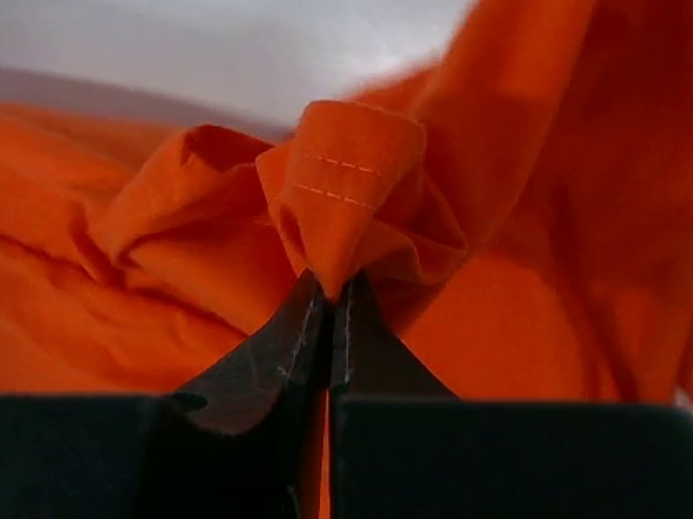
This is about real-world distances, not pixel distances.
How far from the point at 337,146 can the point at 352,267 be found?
25 mm

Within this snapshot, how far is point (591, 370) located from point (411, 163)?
12.5cm

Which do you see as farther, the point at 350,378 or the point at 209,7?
the point at 209,7

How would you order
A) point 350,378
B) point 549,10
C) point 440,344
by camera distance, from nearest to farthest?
1. point 350,378
2. point 549,10
3. point 440,344

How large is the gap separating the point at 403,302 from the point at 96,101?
25.6cm

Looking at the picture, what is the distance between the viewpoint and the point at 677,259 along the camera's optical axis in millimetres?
199

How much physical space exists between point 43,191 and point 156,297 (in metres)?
0.09

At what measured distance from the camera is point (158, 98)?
31.6 cm

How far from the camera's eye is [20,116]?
0.35m

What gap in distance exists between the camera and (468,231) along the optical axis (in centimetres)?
15.9

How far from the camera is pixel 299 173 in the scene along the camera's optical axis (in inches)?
5.16

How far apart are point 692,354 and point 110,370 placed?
0.28 meters

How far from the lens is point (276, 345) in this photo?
99 mm

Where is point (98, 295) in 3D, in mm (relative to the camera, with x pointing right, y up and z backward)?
(-135, -19, -359)

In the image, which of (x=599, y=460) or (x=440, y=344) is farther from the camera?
(x=440, y=344)

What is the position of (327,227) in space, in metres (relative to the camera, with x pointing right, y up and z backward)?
(-0.004, 0.006, -0.128)

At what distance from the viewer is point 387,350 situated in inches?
3.79

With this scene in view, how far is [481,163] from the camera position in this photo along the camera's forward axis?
16.7 centimetres

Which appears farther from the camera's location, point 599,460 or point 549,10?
point 549,10

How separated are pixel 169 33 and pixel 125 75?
0.127 ft

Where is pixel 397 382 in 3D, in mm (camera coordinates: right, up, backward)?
(6, -15, -84)

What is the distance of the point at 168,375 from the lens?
341mm

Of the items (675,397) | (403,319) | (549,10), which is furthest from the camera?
(675,397)
